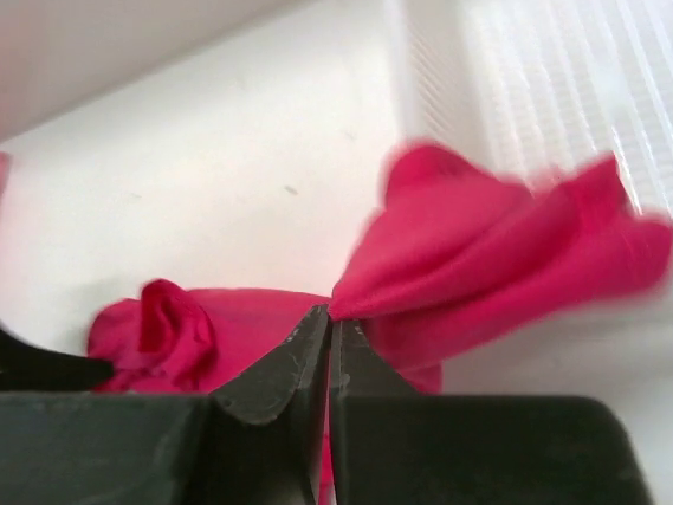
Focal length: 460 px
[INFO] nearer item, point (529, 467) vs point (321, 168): point (529, 467)
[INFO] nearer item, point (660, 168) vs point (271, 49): point (660, 168)
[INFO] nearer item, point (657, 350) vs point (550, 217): point (550, 217)
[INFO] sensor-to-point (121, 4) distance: 49 centimetres
